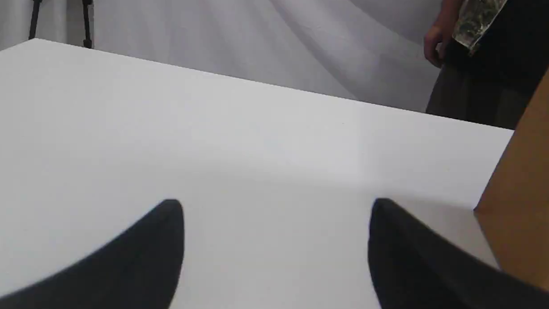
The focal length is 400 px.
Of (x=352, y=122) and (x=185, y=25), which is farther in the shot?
(x=185, y=25)

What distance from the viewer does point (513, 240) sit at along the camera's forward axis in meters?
0.339

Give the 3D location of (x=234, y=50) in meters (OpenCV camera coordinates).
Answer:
(-0.126, -0.328, 1.259)

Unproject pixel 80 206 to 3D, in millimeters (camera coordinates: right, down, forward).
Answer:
(-167, 44, 352)

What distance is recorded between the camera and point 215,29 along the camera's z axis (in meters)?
1.218

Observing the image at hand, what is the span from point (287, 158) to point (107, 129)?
8.27 inches

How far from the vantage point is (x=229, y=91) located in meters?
0.597

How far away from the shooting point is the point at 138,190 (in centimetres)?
38.2

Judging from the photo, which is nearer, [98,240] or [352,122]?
[98,240]

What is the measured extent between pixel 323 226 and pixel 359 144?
17.6 centimetres

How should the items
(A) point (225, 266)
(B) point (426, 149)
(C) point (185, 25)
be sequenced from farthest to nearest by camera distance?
(C) point (185, 25), (B) point (426, 149), (A) point (225, 266)

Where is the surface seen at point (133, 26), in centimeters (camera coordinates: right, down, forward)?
(-42.9, -39.1, 121.3)

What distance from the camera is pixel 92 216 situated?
34.3cm

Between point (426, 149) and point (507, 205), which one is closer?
point (507, 205)

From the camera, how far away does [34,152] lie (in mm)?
407

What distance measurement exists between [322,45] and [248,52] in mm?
234

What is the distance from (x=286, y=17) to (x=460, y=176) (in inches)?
34.35

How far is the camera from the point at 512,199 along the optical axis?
0.349 meters

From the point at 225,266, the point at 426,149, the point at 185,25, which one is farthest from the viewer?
the point at 185,25

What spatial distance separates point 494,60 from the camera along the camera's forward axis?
88.2 cm

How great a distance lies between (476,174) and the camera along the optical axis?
49.1cm

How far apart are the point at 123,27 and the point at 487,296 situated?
131.8 centimetres

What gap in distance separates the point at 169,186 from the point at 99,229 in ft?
0.260
